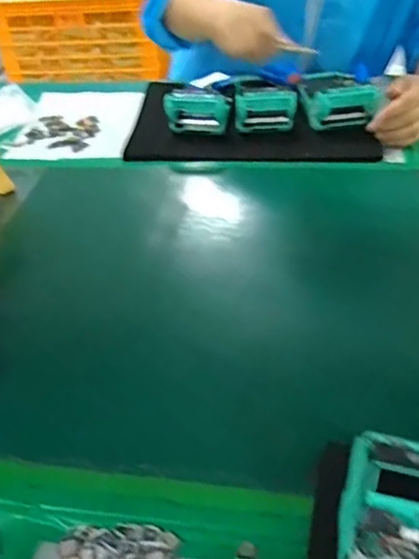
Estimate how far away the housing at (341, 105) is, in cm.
82.1
